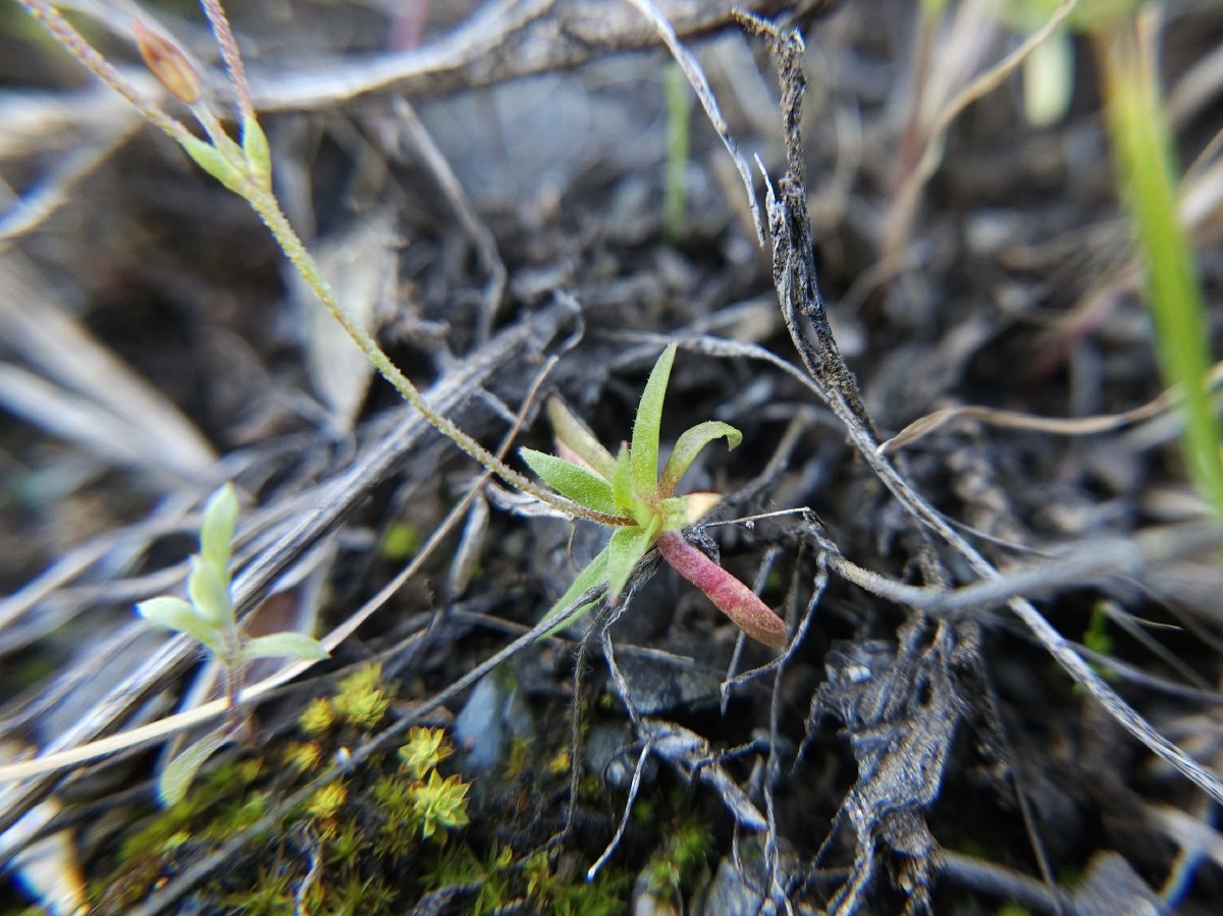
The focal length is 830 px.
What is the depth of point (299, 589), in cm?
4.4
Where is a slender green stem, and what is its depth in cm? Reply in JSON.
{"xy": [389, 367], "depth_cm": 3.5}
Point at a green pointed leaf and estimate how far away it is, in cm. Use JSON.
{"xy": [649, 428], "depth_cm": 3.6}
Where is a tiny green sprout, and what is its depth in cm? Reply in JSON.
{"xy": [216, 633], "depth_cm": 3.5}
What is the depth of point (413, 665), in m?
0.04
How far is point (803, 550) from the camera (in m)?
0.04
